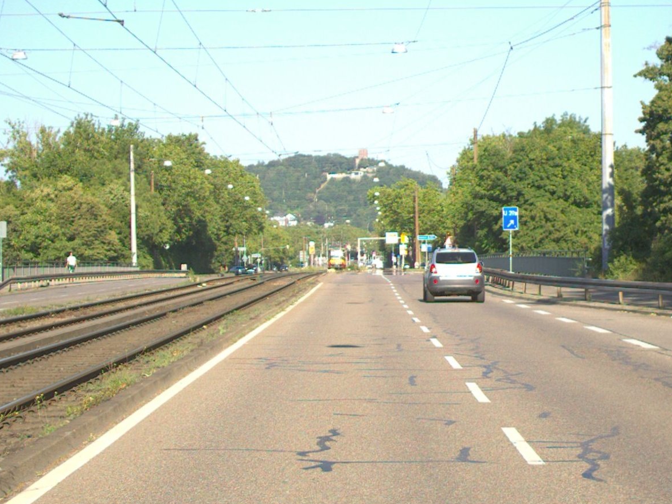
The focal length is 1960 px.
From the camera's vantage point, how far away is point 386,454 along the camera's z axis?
14876 millimetres

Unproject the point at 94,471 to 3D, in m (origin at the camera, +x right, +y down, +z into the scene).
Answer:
(-1.67, 1.51, 13.63)

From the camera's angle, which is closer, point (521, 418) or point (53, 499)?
point (53, 499)

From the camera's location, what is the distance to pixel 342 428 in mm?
17066

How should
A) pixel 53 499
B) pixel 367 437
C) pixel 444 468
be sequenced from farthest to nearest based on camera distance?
1. pixel 367 437
2. pixel 444 468
3. pixel 53 499

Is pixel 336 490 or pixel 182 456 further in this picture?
pixel 182 456

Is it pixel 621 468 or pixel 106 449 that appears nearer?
pixel 621 468

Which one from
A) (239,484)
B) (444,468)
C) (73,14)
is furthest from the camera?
(73,14)

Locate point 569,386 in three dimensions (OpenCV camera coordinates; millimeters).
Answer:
(2660, 1528, 22360)

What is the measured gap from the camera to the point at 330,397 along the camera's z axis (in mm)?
20587

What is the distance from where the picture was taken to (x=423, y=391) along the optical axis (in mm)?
21388

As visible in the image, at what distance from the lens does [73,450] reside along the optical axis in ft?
46.9

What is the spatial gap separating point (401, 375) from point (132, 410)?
6858 mm

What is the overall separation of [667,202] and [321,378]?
151 ft

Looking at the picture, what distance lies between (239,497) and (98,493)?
0.92m

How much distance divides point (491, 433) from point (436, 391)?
4832mm

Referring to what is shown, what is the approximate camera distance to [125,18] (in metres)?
36.1

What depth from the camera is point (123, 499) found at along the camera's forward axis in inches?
475

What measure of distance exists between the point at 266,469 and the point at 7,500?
2.50 meters

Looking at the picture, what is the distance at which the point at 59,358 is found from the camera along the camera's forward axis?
94.4 ft

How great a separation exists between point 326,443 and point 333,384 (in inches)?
270

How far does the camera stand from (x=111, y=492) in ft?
40.7

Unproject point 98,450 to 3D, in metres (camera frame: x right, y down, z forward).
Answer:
(-1.81, 1.50, 14.99)
